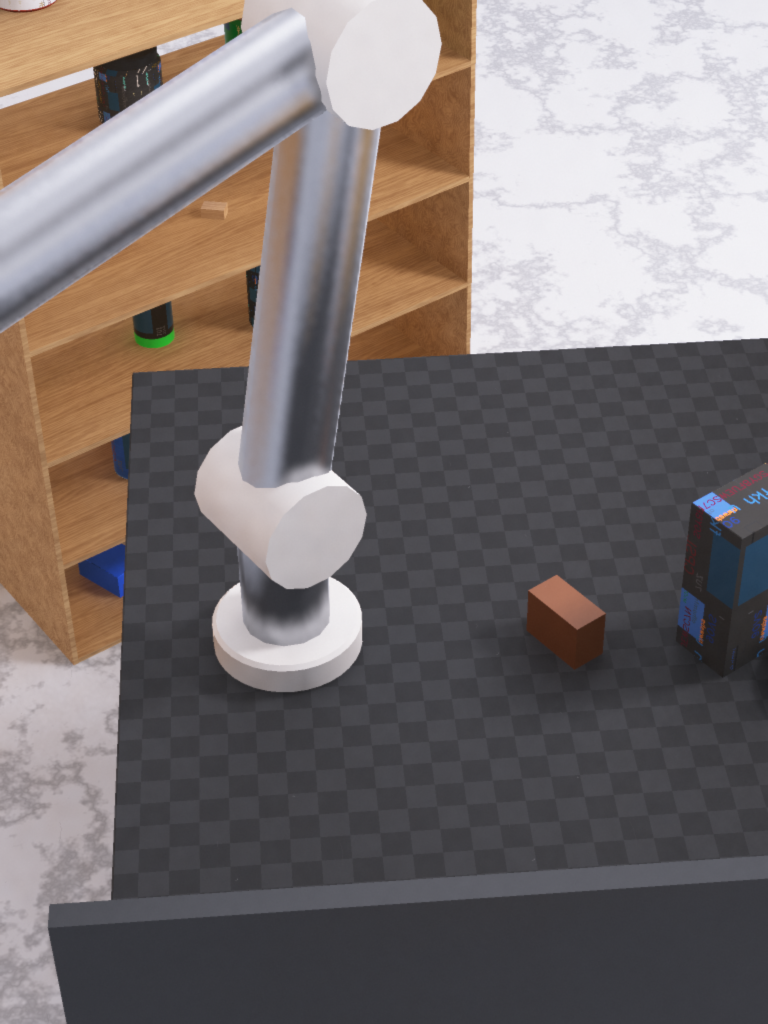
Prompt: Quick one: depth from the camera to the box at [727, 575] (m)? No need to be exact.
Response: Around 1.8 meters

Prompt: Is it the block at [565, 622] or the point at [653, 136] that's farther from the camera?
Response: The point at [653, 136]

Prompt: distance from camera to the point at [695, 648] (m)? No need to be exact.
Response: Around 1.8 meters

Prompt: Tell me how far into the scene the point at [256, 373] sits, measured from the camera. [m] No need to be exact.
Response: Around 1.7 meters

